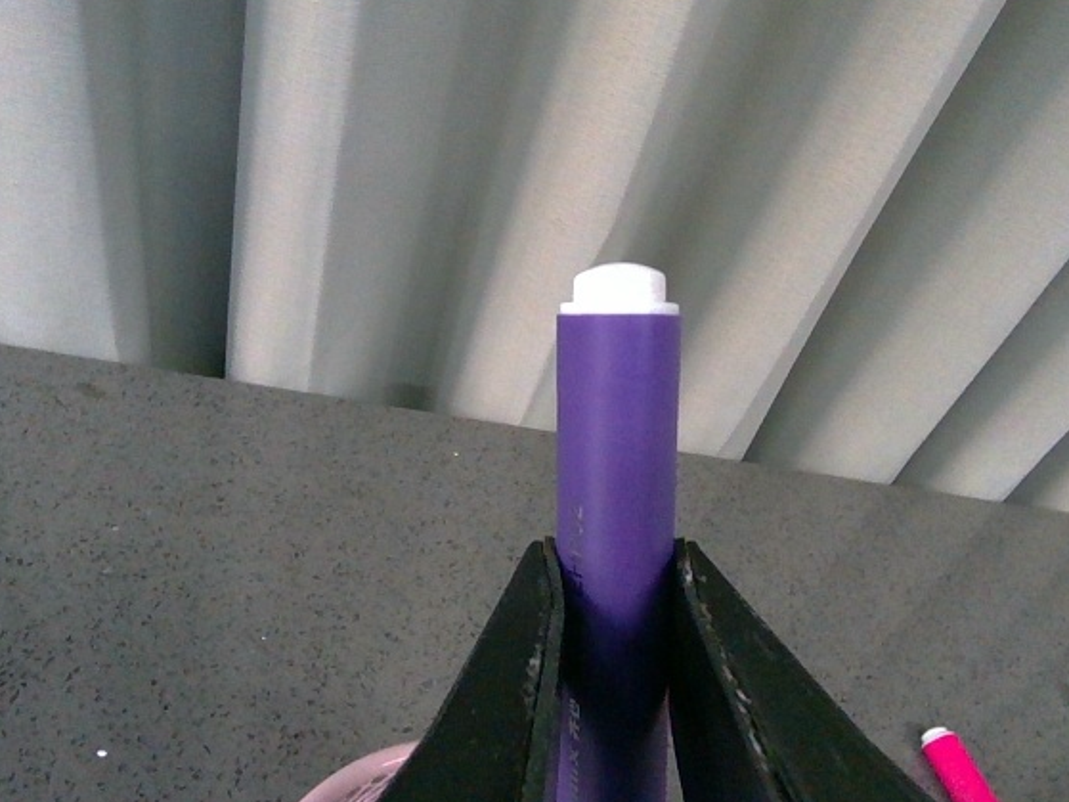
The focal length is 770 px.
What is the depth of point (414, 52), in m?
0.337
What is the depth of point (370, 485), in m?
0.385
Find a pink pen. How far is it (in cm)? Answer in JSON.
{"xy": [968, 791], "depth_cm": 32.9}
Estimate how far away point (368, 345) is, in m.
0.436
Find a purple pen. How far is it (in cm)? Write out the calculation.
Position in the image: (620, 332)
Edge pixels: (561, 561), (670, 562)
Apparent size = √((670 - 561)² + (562 - 561)²) = 109 px
Physical size ≈ 1.3 cm
Distance = focal length × physical size / apparent size = 770 × 1.3 / 109 = 9.2 cm
